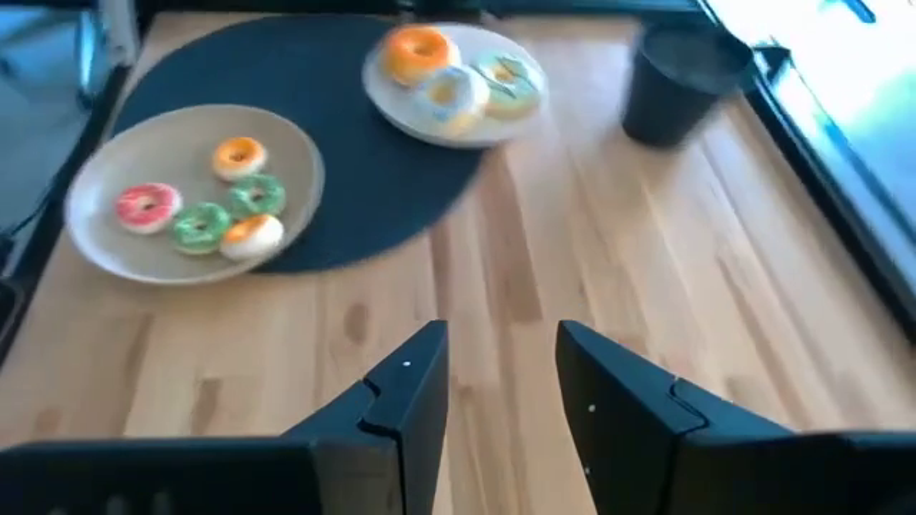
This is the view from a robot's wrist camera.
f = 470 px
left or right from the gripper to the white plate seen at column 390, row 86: left
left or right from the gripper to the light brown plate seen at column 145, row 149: left
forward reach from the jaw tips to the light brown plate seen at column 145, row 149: 0.32 m
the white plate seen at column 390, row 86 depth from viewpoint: 0.49 m
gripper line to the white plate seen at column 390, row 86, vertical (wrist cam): 0.05 m up
